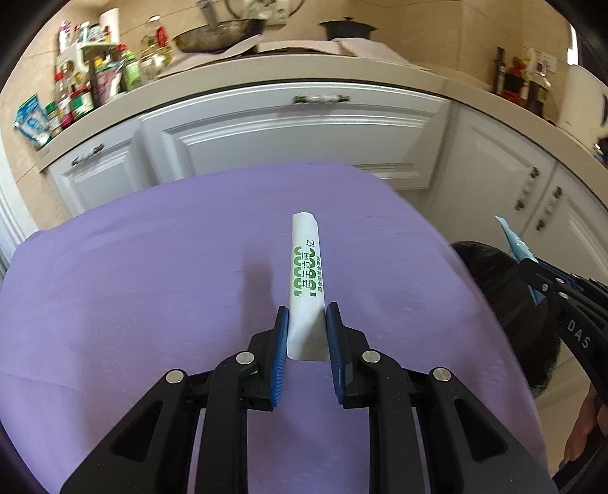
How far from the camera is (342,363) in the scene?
75mm

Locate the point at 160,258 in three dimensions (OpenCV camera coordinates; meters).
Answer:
(-0.146, 0.003, 0.198)

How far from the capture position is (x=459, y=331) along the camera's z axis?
0.142 meters

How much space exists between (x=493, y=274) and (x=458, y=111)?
0.481m

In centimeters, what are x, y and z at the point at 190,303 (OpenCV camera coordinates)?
(-9.3, 3.8, 16.6)

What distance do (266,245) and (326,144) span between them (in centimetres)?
39.7

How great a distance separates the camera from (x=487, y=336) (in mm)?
135

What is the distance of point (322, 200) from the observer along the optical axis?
0.255m

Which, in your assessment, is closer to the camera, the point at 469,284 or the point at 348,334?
the point at 348,334

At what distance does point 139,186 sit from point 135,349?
0.522 metres

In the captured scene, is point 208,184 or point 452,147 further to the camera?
point 452,147

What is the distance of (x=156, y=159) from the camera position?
0.410 metres

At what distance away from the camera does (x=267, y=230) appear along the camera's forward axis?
22.2 cm

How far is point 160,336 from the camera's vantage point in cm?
14.4

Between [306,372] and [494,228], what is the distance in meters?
0.626

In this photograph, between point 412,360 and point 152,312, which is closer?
point 412,360

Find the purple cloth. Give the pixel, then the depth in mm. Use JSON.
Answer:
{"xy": [151, 274], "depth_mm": 185}

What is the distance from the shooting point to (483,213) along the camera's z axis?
1.658ft
